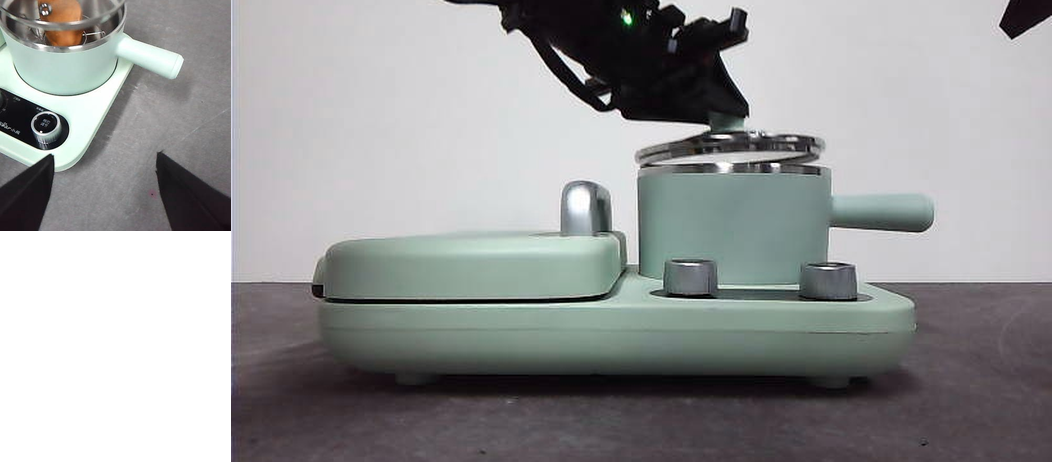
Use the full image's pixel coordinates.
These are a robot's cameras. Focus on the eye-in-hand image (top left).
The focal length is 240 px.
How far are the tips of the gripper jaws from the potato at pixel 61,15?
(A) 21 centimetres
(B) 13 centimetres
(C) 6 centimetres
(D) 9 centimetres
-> A
